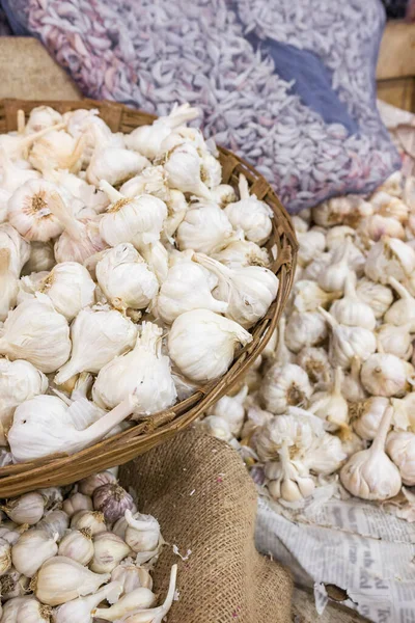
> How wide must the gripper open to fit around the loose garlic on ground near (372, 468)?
5 cm.
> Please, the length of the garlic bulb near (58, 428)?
8 cm.
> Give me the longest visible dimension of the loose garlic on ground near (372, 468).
8 cm.
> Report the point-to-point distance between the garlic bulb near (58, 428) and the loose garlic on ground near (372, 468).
31 cm.
